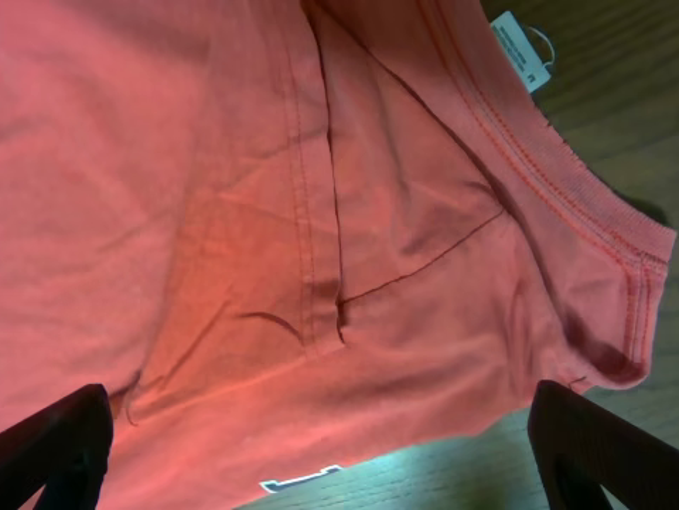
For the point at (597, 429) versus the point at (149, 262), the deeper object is the point at (149, 262).
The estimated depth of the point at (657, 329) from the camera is 20.9 centimetres.
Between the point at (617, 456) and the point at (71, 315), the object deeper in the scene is the point at (71, 315).
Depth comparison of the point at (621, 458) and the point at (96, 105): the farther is the point at (96, 105).
